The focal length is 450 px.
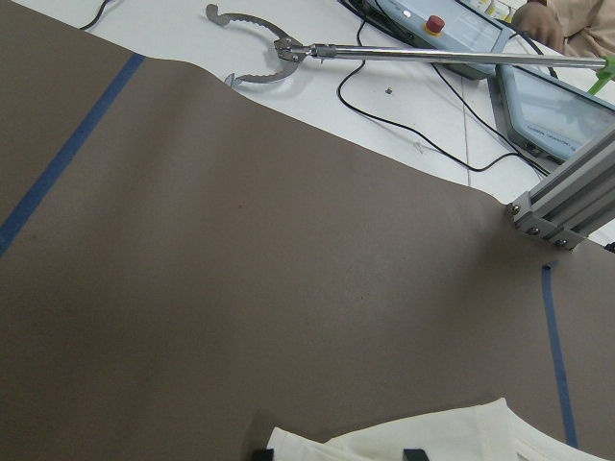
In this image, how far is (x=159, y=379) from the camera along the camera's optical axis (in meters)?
0.243

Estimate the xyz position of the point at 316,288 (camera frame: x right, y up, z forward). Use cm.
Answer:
(0.6, -3.9, 31.2)

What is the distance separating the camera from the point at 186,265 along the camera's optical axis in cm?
28.7

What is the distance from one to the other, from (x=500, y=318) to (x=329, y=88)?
15.87 inches

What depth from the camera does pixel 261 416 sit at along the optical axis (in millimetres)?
252

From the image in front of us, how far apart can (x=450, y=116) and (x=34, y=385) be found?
652 millimetres

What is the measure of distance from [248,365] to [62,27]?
0.312 m

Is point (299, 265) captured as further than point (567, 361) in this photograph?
No

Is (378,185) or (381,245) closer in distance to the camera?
(381,245)

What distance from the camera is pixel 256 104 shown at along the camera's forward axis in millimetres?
393

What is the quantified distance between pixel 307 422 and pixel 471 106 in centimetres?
64.1

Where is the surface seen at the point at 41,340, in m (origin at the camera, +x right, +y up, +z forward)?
(-0.140, -0.056, 0.234)

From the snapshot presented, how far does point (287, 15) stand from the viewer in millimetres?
699

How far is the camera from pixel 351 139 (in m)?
0.586

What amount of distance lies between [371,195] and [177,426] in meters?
0.235

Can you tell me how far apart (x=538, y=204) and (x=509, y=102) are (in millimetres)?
416

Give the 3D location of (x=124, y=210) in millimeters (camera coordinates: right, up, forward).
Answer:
(-120, 15, 292)

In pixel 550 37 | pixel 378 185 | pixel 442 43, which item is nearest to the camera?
pixel 378 185

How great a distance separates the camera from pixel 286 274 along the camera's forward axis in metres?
0.310

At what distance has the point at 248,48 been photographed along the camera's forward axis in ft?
2.009

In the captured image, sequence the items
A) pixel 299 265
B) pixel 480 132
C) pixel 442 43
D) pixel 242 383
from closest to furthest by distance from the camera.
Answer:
pixel 242 383
pixel 299 265
pixel 480 132
pixel 442 43

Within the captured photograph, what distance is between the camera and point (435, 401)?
0.296 meters
